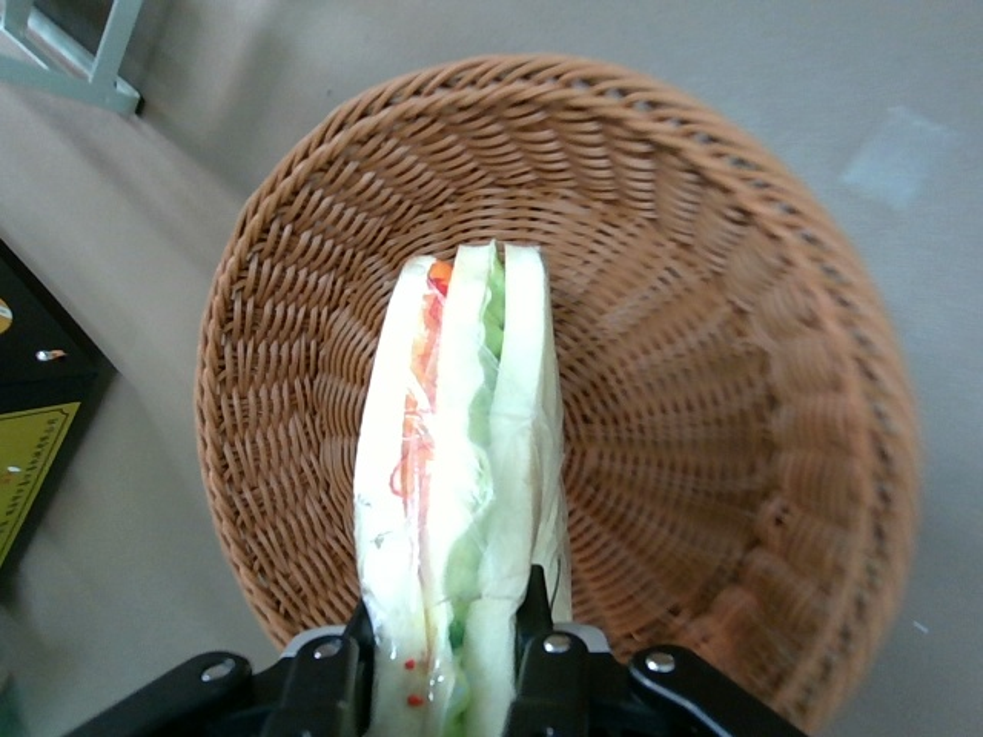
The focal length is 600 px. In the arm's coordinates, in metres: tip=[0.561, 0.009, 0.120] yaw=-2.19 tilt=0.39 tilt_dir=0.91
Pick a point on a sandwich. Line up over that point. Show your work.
Sandwich: at (461, 461)
Spot straight below the gripper: (562, 458)
Offset right in the image: about 0.012 m, after correcting for the viewing angle (in raw pixels, the point is left of the landing spot)
Offset up in the image: about 0.037 m
Image right, in the arm's axes = (cos(yaw), sin(yaw)) = (cos(-2.19), sin(-2.19)) = (-0.580, -0.814)
Image up, in the arm's axes = (-sin(yaw), cos(yaw)) = (0.814, -0.580)
Move = offset right * image right + offset up * image up = 0.012 * (-0.580, -0.814) + 0.037 * (0.814, -0.580) = (0.023, -0.031) m
Target = tip + move = (0.561, 0.009) + (0.023, -0.031) = (0.584, -0.022) m
Length of the move = sqrt(0.023^2 + (-0.031)^2) = 0.039 m
Already lined up (within 0.02 m)? 0.039 >= 0.02, so no
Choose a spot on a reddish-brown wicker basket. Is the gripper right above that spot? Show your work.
Reddish-brown wicker basket: at (693, 307)
Spot straight below the gripper: (562, 458)
Offset right in the image: about 0.053 m
Offset up in the image: about 0.067 m
Image right, in the arm's axes = (cos(yaw), sin(yaw)) = (cos(-2.19), sin(-2.19)) = (-0.580, -0.814)
Image up, in the arm's axes = (-sin(yaw), cos(yaw)) = (0.814, -0.580)
Move = offset right * image right + offset up * image up = 0.053 * (-0.580, -0.814) + 0.067 * (0.814, -0.580) = (0.024, -0.082) m
Target = tip + move = (0.561, 0.009) + (0.024, -0.082) = (0.585, -0.073) m
Length of the move = sqrt(0.024^2 + (-0.082)^2) = 0.085 m
Lined up (within 0.02 m)? 0.085 >= 0.02, so no
